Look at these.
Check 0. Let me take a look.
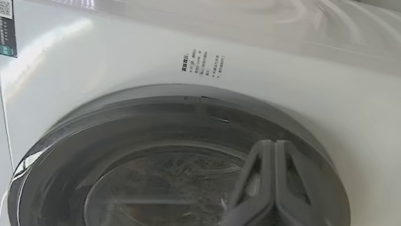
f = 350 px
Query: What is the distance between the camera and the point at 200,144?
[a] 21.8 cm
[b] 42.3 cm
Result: [b]
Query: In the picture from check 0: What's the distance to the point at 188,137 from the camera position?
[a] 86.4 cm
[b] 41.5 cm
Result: [b]
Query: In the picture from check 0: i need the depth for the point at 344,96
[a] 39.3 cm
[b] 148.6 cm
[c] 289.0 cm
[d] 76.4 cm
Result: [a]
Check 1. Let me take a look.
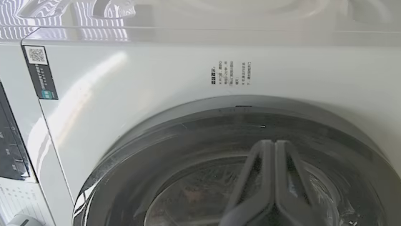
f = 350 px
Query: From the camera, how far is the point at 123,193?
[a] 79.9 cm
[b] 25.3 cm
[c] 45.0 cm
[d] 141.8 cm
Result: [c]
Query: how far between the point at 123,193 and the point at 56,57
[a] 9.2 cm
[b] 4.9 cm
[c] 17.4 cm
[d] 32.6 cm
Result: [c]
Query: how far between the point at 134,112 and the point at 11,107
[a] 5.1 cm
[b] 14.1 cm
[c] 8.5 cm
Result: [b]
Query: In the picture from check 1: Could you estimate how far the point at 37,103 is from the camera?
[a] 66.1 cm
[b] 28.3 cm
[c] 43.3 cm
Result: [c]
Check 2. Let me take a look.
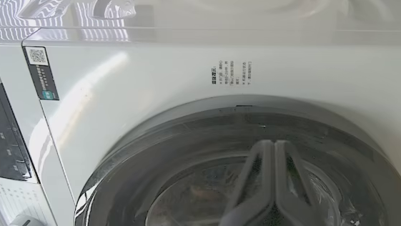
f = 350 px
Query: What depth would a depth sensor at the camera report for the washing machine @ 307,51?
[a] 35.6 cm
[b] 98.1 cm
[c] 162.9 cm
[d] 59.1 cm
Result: [a]
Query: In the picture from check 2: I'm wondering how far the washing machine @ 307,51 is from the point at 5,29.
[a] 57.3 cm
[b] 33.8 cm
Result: [b]
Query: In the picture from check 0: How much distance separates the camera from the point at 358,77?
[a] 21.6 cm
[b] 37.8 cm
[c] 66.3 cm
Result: [b]
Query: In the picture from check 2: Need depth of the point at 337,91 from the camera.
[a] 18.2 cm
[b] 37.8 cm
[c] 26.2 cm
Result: [b]
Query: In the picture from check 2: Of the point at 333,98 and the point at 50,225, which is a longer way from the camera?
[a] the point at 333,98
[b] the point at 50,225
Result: [b]
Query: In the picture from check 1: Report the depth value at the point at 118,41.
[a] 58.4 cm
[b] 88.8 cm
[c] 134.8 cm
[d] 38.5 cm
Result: [d]
